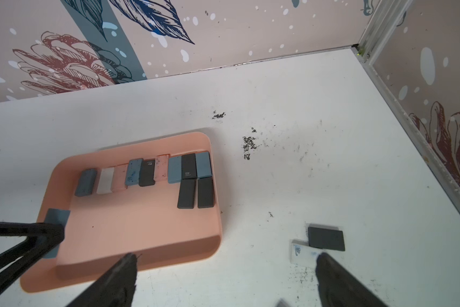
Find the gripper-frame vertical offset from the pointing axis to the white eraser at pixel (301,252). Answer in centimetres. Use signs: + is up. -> -12.9
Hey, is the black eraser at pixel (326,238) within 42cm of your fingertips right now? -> Yes
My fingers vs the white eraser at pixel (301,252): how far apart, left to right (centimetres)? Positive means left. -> -10.2
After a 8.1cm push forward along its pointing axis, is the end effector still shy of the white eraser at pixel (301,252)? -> Yes
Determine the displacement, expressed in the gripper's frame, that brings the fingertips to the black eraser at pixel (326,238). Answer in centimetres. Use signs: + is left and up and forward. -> [-13.9, -11.8, 11.9]
